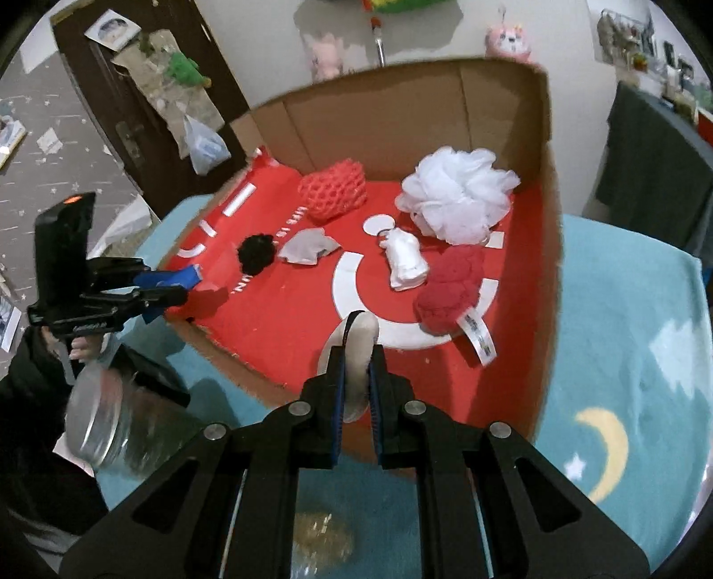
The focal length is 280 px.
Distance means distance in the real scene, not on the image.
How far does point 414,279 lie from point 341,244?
0.096 m

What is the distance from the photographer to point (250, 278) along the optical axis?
27.8 centimetres

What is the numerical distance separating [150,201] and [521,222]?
139.2 cm

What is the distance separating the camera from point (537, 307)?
136 millimetres

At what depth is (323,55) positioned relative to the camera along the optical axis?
2.713ft

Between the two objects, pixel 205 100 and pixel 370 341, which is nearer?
pixel 370 341

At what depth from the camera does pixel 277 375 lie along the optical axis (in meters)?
0.191

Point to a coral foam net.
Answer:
(332, 192)

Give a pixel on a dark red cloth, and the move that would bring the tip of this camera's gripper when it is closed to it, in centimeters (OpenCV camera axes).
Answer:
(450, 290), offset (5.7, -3.3, 3.0)

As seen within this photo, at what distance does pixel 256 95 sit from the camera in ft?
4.048

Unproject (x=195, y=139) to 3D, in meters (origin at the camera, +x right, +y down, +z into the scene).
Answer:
(-0.748, -0.684, 1.008)

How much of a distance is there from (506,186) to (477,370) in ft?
0.461

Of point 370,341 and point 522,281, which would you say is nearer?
point 370,341

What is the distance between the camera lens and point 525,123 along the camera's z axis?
0.171 meters

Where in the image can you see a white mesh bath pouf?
(459, 196)

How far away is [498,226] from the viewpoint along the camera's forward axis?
0.709 feet

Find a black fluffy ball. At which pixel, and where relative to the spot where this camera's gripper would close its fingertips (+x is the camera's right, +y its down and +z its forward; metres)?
(256, 254), offset (-0.101, -0.067, 0.140)

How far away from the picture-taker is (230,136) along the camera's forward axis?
127.4 centimetres

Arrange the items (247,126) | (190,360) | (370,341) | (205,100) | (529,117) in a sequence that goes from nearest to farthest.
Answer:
(370,341), (529,117), (190,360), (247,126), (205,100)

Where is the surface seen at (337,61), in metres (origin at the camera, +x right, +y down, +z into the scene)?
(-0.070, -0.916, 0.855)

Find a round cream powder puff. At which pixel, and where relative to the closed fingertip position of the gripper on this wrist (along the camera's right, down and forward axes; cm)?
[359,356], offset (0.1, -0.6, -1.9)

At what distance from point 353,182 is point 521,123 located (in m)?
0.175
